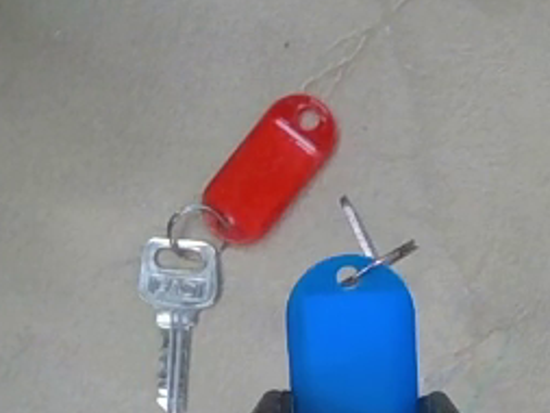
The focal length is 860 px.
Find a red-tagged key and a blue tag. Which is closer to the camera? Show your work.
Red-tagged key: pixel (290, 144), depth ≈ 24.6 cm
Blue tag: pixel (353, 335), depth ≈ 14.4 cm
Compare the depths: 14.4 < 24.6
Answer: blue tag
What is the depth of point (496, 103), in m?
0.25
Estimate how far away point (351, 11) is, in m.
0.24
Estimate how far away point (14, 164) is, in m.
0.25
